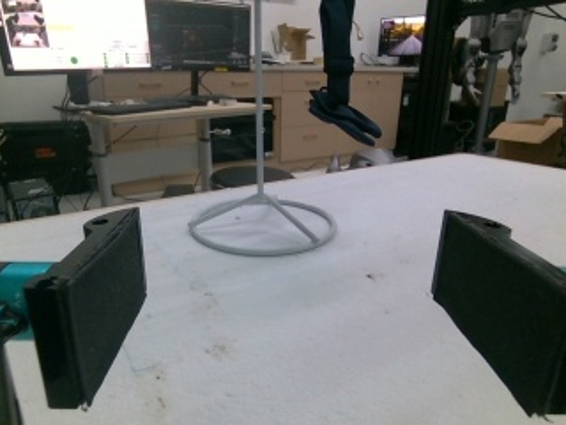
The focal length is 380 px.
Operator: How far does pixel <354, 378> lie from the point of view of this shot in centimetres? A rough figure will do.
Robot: 18 cm
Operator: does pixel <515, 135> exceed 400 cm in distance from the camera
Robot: No
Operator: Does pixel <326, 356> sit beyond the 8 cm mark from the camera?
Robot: Yes
